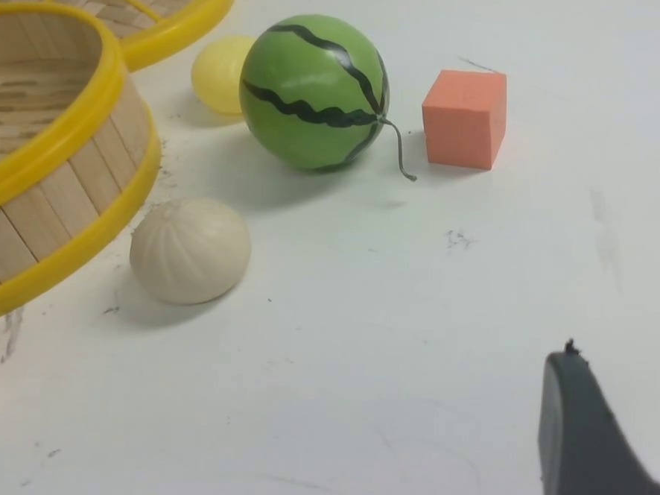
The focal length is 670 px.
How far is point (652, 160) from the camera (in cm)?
33.5
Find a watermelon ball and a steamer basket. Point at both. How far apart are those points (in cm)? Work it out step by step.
Watermelon ball: pixel (313, 80), depth ≈ 31.7 cm
Steamer basket: pixel (6, 72), depth ≈ 44.1 cm
Gap across the image ≈ 21.4 cm
Depth gap = 44.1 − 31.7 = 12.4 cm
Total distance = √(gap across the image² + depth gap²) = √(21.4² + 12.4²) = 24.7 cm
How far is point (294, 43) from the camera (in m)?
0.319
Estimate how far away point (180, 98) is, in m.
0.445
